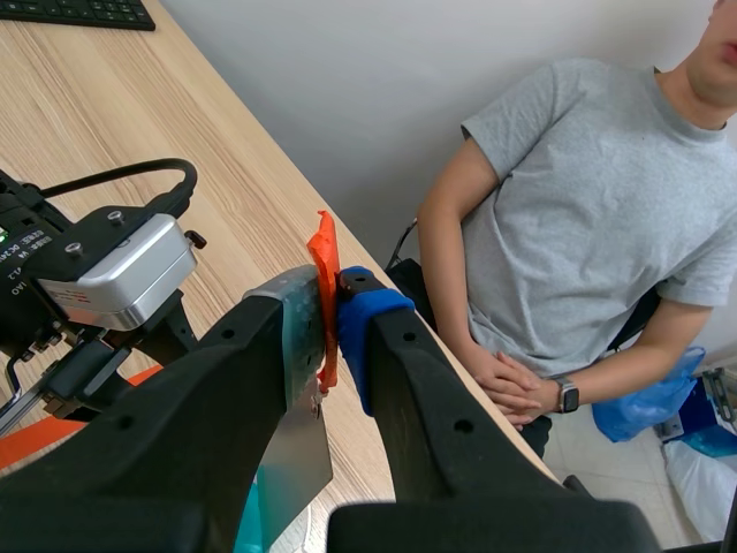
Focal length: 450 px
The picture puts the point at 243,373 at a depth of 86 millimetres.
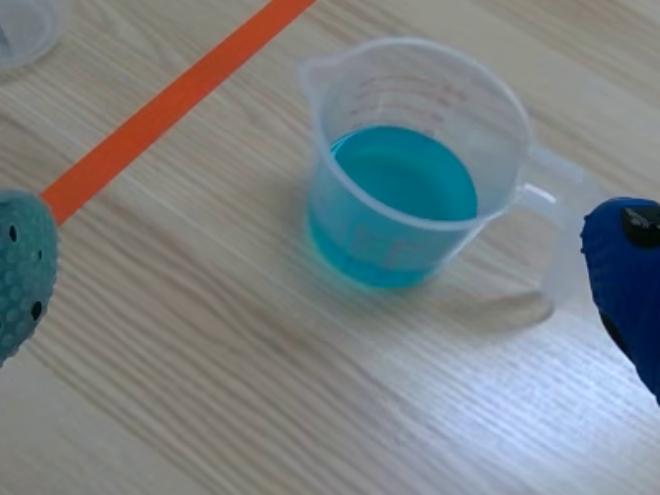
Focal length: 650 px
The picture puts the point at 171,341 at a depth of 295 millimetres.
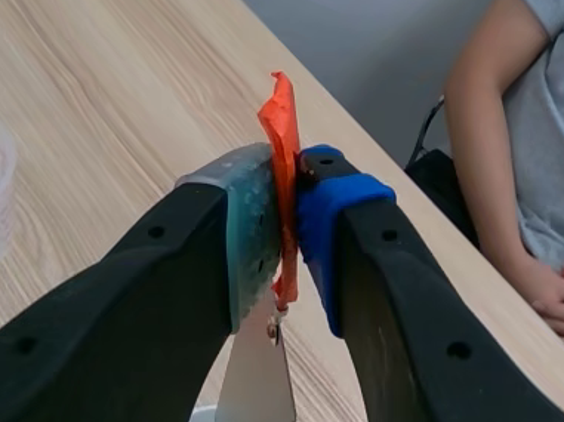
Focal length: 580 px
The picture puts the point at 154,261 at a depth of 84 millimetres.
